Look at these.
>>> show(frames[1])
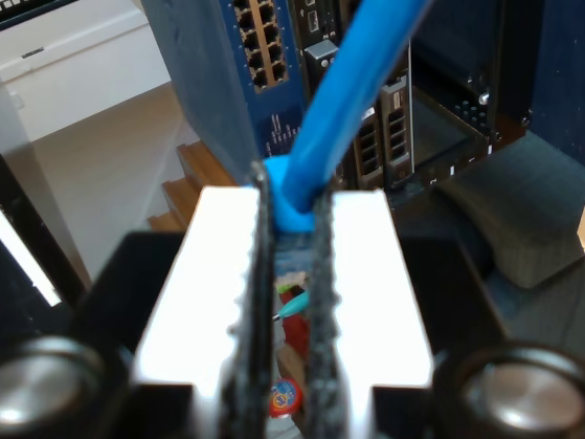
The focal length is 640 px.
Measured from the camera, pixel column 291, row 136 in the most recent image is 46.1 centimetres away.
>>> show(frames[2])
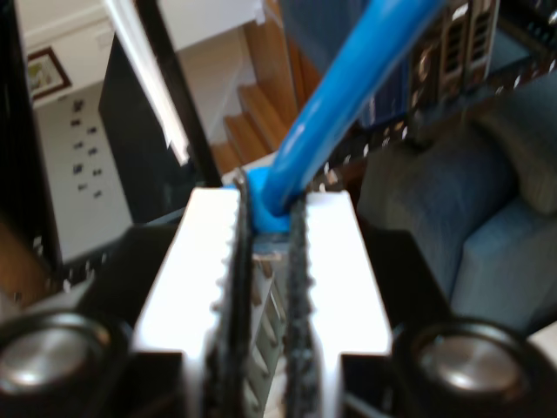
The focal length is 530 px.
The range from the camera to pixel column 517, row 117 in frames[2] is 108.5 centimetres.
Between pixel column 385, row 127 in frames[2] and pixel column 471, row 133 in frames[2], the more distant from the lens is pixel column 471, row 133 in frames[2].
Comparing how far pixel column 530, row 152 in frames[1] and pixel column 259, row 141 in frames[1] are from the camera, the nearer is pixel column 259, row 141 in frames[1].
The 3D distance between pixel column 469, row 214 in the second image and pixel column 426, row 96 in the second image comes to 61.3 centimetres.
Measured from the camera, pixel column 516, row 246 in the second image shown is 107.5 centimetres away.
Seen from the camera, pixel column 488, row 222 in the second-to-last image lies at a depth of 109.9 centimetres.
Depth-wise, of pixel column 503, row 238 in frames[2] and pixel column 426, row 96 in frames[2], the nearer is pixel column 426, row 96 in frames[2].
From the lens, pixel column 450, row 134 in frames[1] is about 61.4 centimetres away.
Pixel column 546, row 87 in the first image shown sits 56.0 centimetres from the camera.
